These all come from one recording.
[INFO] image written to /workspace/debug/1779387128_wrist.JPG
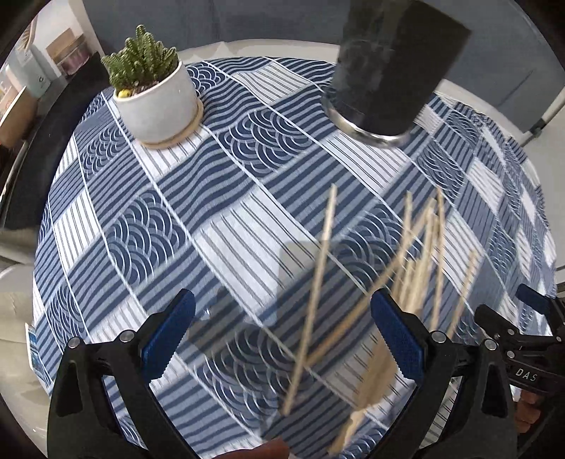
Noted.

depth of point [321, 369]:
0.138 meters
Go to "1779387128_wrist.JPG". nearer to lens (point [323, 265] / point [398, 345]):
point [398, 345]
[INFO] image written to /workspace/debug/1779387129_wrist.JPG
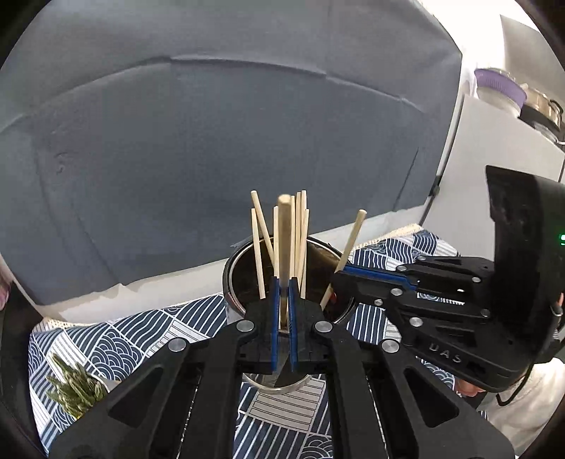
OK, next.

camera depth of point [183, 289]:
0.342 meters
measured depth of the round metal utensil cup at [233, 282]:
0.160 meters
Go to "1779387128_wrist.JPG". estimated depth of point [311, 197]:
0.178 meters
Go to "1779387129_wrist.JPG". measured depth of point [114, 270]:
0.262 meters
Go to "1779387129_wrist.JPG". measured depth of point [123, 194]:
0.214 meters
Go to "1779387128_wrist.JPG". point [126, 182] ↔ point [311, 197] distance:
0.181 meters
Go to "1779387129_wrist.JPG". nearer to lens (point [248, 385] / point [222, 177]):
point [248, 385]
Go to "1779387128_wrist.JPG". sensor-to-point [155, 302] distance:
0.144 meters
